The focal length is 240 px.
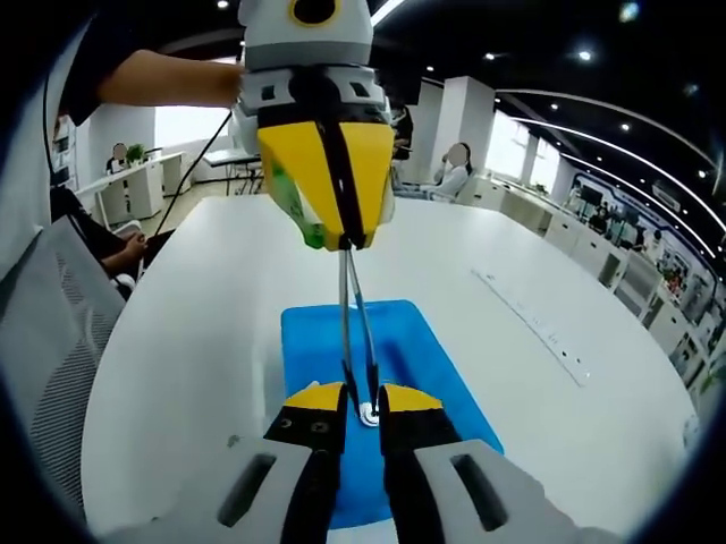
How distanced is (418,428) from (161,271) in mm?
403

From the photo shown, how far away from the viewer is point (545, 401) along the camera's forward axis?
7.31 inches

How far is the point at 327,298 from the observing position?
0.968 feet

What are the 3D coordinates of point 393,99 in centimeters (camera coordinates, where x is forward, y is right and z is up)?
(142.9, 20.6, 133.8)

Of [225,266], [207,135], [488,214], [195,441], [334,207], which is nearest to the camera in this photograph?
[334,207]

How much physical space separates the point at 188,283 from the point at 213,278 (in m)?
0.040

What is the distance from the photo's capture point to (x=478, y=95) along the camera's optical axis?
2.824 meters

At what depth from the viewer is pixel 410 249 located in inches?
17.60

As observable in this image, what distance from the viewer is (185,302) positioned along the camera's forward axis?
0.785ft

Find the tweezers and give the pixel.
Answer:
(353, 324)

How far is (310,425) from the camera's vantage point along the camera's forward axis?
72 millimetres

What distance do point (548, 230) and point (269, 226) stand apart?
2.650 meters

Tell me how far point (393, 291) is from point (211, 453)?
287 millimetres

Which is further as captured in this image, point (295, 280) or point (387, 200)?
point (295, 280)

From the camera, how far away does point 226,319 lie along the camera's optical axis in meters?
0.235

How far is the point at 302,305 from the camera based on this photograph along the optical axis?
0.912 feet

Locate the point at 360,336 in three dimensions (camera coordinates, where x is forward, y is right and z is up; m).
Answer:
(0.228, -0.005, -0.058)

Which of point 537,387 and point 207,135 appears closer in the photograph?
point 537,387
